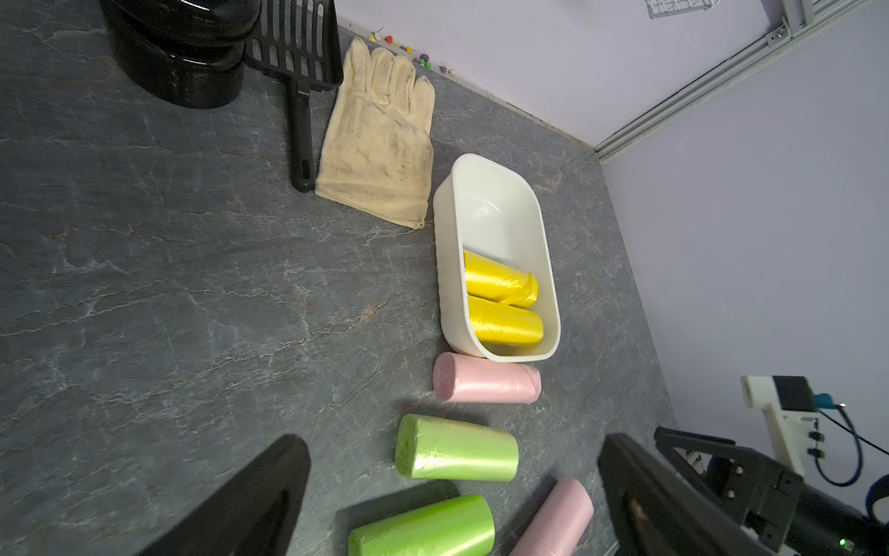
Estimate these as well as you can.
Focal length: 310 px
end effector proximity winner the plain white plastic storage box at (489, 221) vs the green roll at (442, 448): The green roll
horizontal and vertical gripper correction for the stained beige cloth at (375, 174): 3.4 inches left, then 0.7 inches up
approach-axis distance from the fingertips to the pink trash-bag roll at (467, 379): 7.2 inches
forward reach from the jaw tips to the stained beige cloth at (375, 174): 12.7 inches
L/R offset from the fingertips to the pink trash-bag roll at (467, 379): 0.8 inches right
